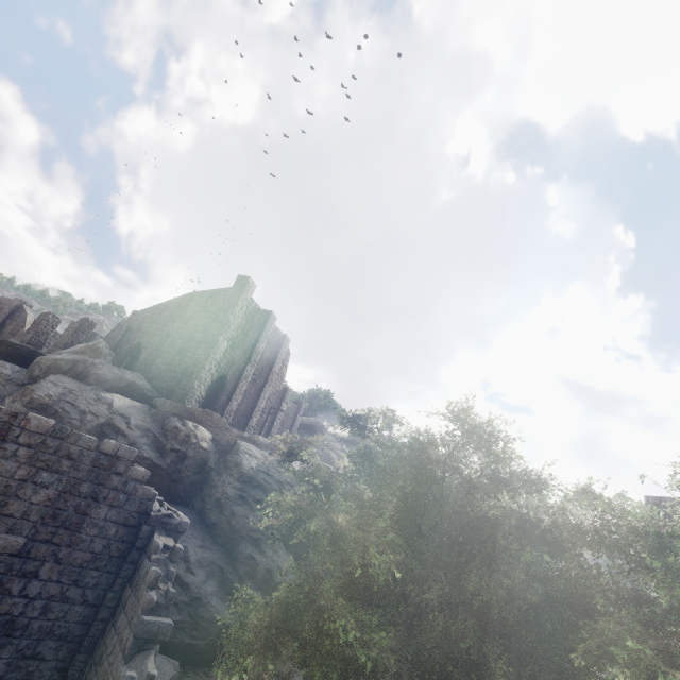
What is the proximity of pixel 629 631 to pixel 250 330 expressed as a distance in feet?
97.2

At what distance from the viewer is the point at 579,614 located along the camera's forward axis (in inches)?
240

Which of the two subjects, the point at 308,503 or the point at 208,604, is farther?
the point at 208,604

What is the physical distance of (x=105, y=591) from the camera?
10.1m

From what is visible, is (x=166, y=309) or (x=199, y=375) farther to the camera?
(x=166, y=309)

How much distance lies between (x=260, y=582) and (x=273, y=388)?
22.7 meters

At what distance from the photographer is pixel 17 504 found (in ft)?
30.5

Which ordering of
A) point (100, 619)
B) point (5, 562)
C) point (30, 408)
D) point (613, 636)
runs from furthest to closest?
point (30, 408) > point (100, 619) > point (5, 562) > point (613, 636)

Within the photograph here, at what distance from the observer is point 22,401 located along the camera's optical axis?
668 inches

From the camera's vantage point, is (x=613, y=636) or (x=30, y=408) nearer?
(x=613, y=636)

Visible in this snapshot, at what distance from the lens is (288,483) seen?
62.3ft

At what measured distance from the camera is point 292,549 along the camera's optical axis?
58.7 ft

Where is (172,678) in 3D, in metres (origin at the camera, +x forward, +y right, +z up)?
(11.88, -5.84, -11.82)

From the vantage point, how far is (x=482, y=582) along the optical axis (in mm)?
6285

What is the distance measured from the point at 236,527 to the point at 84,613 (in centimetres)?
759

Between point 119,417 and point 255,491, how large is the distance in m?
8.33

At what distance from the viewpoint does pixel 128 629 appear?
8.41 m

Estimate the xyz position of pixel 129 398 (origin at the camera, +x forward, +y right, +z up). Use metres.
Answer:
(20.28, -12.58, -3.52)

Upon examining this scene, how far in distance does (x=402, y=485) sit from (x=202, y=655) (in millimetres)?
12748

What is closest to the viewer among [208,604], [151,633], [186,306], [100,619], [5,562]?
[151,633]

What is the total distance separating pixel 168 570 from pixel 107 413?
11.4 m

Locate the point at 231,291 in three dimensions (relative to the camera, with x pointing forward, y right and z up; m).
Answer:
(29.17, -9.34, 4.15)

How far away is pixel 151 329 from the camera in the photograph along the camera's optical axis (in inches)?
1155
